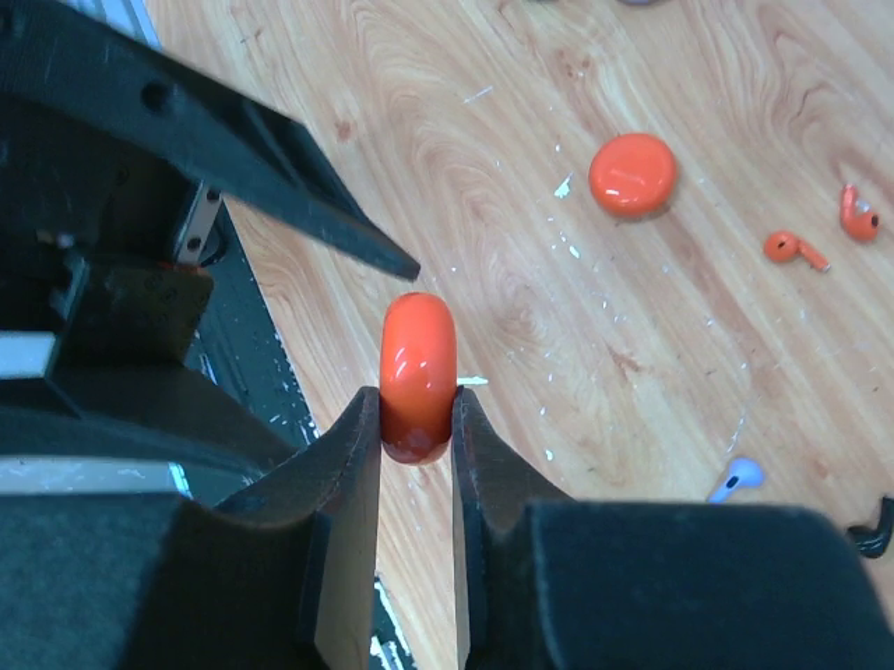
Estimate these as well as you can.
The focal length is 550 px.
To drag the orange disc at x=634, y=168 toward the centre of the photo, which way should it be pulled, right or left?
Left
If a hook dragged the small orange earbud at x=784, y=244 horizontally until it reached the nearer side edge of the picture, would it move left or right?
Right
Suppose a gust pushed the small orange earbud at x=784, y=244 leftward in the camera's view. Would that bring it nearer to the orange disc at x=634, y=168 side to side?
Yes
